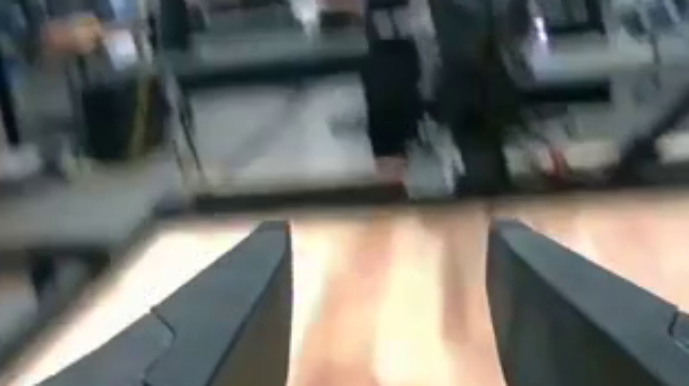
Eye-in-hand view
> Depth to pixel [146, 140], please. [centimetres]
461.9 centimetres.
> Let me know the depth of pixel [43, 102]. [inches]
181.6 inches.
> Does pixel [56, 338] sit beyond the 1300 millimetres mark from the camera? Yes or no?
No.
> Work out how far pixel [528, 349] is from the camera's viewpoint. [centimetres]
9.1 centimetres.
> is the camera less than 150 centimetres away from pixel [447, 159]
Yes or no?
Yes.
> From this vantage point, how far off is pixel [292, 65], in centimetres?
112.7 centimetres.
